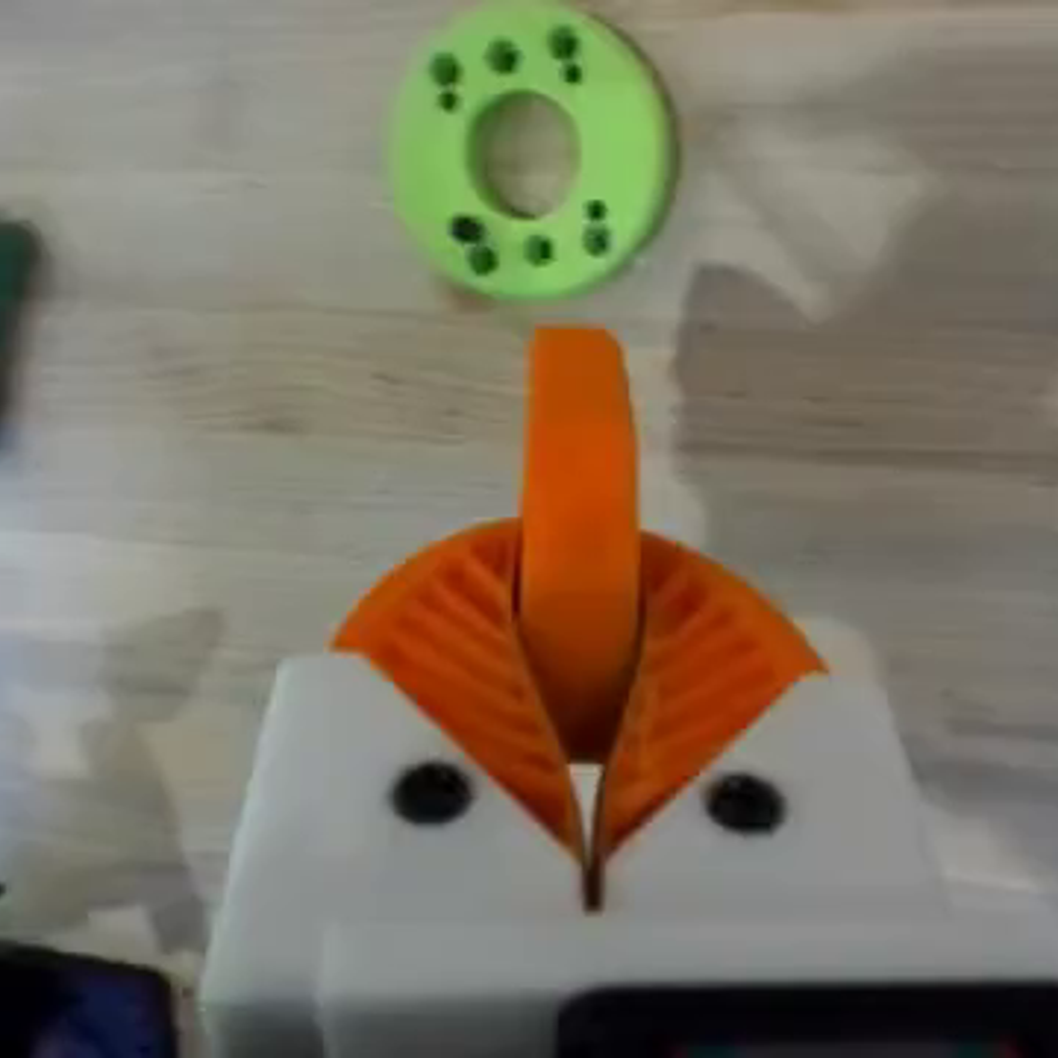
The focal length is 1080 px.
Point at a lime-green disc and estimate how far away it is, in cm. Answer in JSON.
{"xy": [509, 48], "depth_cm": 32.9}
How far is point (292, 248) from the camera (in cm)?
37.6
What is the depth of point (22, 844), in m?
0.472
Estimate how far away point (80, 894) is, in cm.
47.2
